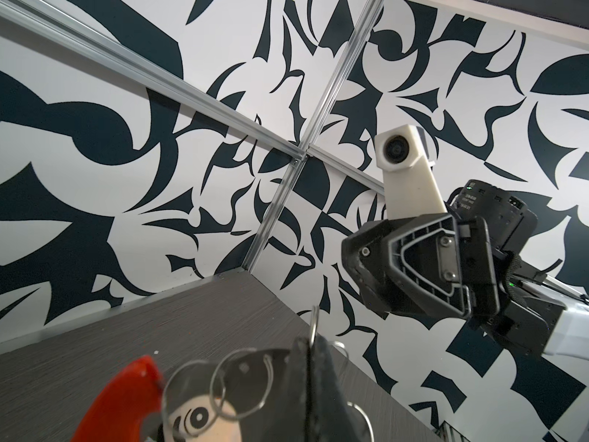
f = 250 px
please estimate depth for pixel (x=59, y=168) 347 millimetres
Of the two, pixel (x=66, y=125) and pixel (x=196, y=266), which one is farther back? pixel (x=196, y=266)
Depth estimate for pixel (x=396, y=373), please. 728 millimetres
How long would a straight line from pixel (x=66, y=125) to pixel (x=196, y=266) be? 434 millimetres
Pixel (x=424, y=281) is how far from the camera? 147 millimetres
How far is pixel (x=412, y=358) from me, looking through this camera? 708 millimetres
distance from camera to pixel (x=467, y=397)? 654 millimetres
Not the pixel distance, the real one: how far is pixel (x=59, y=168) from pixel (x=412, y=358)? 865 millimetres
